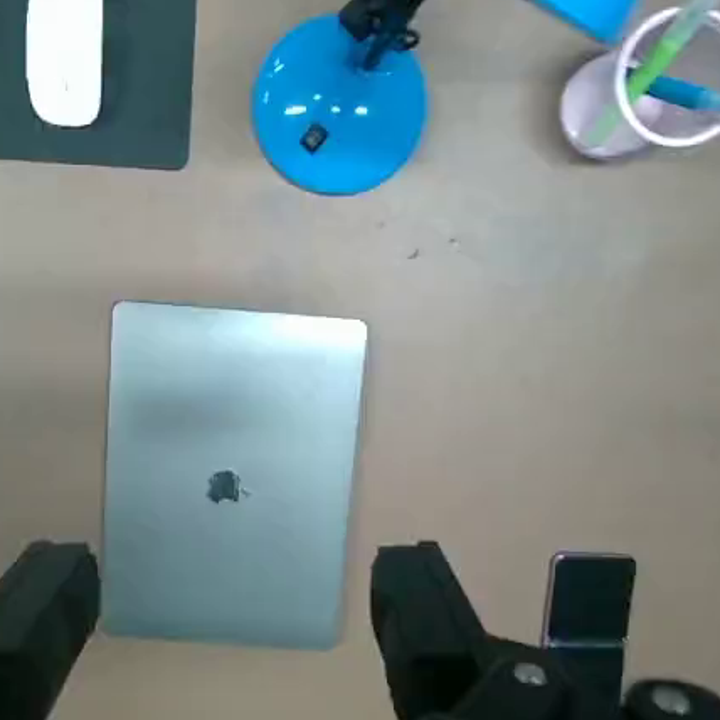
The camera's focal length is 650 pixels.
If you cut the photo vertically between the white mouse and the silver laptop, would the silver laptop be on the left-hand piece? no
Which arrow key, left or right, moves a cursor on this image from the white mouse toward the lamp? right
Would a line sliding down from the top of the photo reach the silver laptop before the white mouse? no
Which of the silver laptop or the white mouse leaves more empty space between itself and the top of the image? the silver laptop
In standard image coordinates, is the x value of the silver laptop greater than half the image width? no
